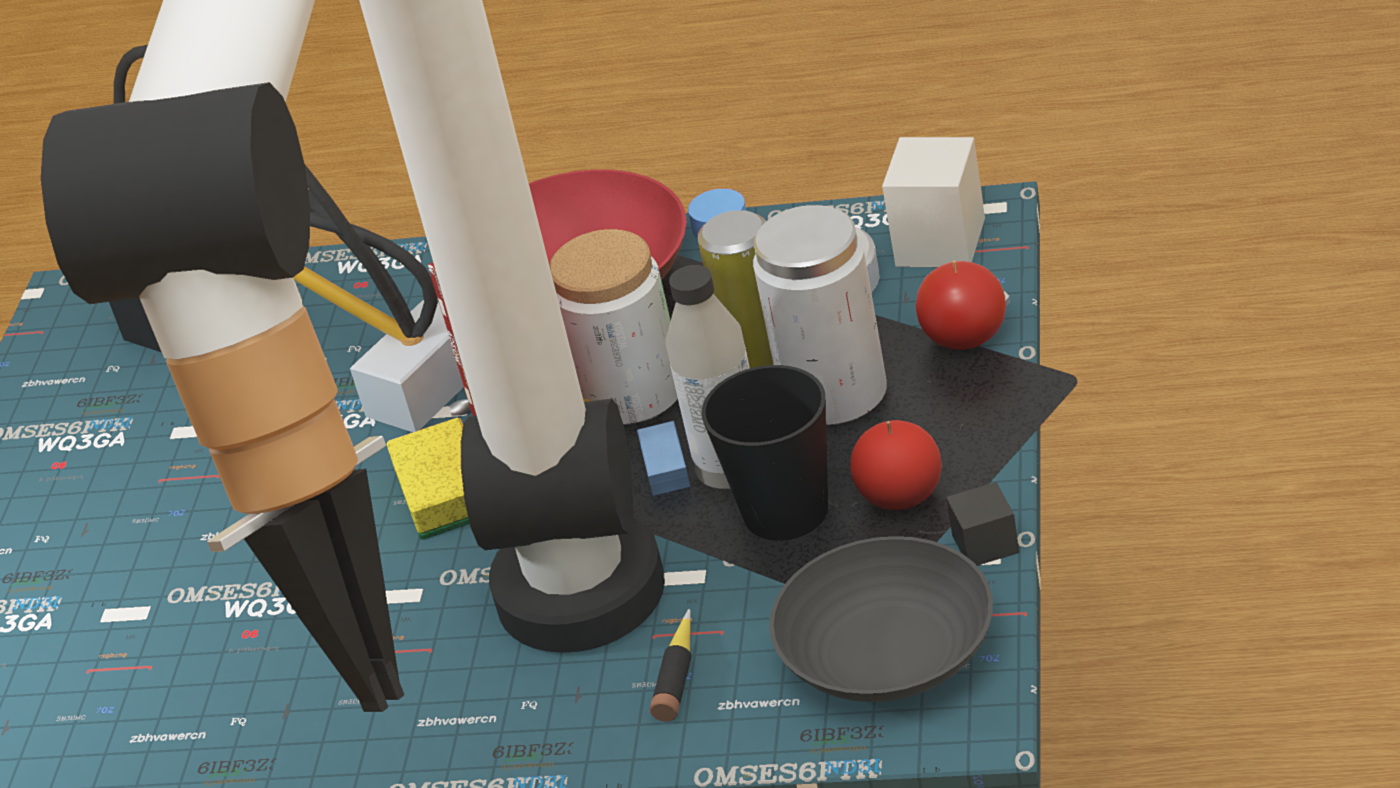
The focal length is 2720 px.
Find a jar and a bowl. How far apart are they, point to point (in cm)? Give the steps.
Jar: at (821, 306), depth ~ 196.0 cm
Bowl: at (881, 618), depth ~ 185.9 cm
Offset in the image plane ~ 21.9 cm
Depth offset = 196.0 - 185.9 = 10.1 cm
Total distance = sqrt(offset in the image plane**2 + depth offset**2) = sqrt(21.9**2 + 10.1**2) = 24.1 cm
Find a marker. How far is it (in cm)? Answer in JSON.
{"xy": [672, 674], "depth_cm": 183.2}
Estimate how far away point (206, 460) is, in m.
2.139
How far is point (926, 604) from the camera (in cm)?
185.8
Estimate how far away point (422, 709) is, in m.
1.875
